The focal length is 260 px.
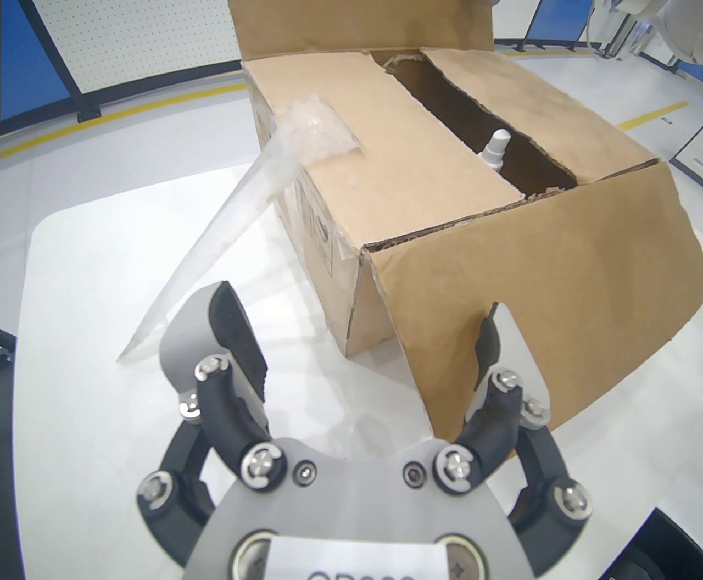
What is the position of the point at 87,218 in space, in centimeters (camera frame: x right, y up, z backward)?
(-34.3, 9.2, -31.4)

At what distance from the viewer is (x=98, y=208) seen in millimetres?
324

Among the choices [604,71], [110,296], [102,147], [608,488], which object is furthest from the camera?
[604,71]

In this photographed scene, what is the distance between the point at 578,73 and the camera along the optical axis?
243.4 cm

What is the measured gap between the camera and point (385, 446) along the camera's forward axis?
22.1 cm

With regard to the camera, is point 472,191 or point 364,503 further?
point 472,191

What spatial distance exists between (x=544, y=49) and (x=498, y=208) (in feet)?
13.91

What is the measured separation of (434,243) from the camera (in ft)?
0.40

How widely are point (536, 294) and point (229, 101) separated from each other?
204.5cm

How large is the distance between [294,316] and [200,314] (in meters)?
0.19

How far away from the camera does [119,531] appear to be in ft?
0.57

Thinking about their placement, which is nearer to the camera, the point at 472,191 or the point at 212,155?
the point at 472,191

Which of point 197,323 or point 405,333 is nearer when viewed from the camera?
point 197,323

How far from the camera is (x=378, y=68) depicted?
22.4 centimetres

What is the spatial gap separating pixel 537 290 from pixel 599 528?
0.729 ft

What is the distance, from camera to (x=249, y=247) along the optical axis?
0.31 meters

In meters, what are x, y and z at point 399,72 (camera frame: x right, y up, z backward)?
(0.047, 0.238, -0.276)

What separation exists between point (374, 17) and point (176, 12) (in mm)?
1979

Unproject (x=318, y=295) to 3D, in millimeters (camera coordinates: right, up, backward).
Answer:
(-35, -5, -253)

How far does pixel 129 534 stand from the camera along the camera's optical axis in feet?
0.57

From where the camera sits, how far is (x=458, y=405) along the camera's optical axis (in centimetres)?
13.2

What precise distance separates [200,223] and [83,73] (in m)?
2.01

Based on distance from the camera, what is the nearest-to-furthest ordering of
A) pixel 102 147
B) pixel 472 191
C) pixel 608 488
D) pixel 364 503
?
pixel 364 503
pixel 472 191
pixel 608 488
pixel 102 147
